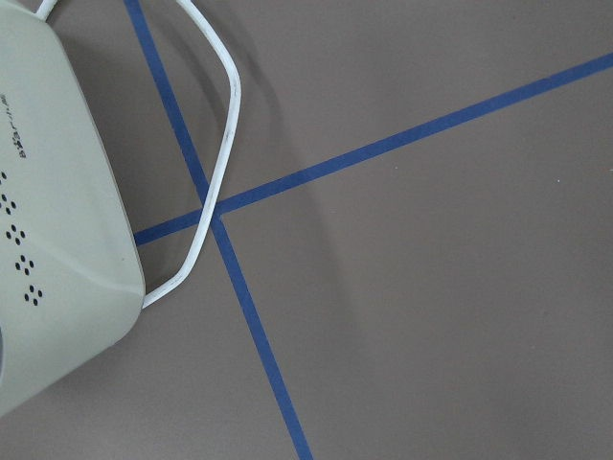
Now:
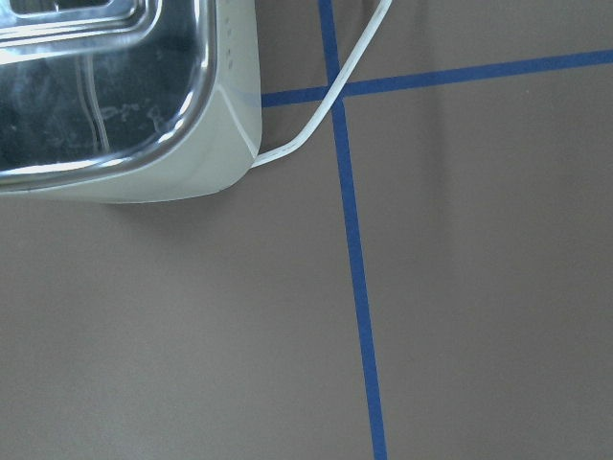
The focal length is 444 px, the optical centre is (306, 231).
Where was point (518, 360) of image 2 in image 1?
[453, 427]
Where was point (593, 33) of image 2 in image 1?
[445, 96]
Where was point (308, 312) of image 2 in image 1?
[238, 431]
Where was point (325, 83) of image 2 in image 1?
[200, 206]
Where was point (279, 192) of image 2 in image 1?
[180, 321]
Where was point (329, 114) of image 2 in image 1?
[210, 235]
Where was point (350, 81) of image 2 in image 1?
[221, 200]
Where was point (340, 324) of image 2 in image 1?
[271, 434]
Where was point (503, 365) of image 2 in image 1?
[439, 435]
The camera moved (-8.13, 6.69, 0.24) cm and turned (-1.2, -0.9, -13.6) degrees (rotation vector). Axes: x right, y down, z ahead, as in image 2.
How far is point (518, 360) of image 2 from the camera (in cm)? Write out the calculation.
In image 1: (453, 427)
Lens distortion: small
With the camera's turn undone = (453, 427) rotated by (1.2, 0.9, 13.6) degrees = (410, 447)
Parallax in x = 410 - 518 = -108 px
Pixels from centre = 410 - 306 = 104 px
Depth = (focal length × move right - pixels from centre × move ahead) / parallax = (444 × (-8.13) - 104 × 0.24) / (-108) = (-3609.72 - 24.96) / (-108) = -3634.68 / (-108) = 33.7 cm
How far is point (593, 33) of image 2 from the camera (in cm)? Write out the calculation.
In image 1: (445, 96)
Lens distortion: small
With the camera's turn undone = (445, 96) rotated by (1.2, 0.9, 13.6) degrees = (483, 123)
Parallax in x = 483 - 593 = -110 px
Pixels from centre = 483 - 306 = 177 px
Depth = (focal length × move right - pixels from centre × move ahead) / parallax = (444 × (-8.13) - 177 × 0.24) / (-110) = (-3609.72 - 42.48) / (-110) = -3652.2 / (-110) = 33.2 cm
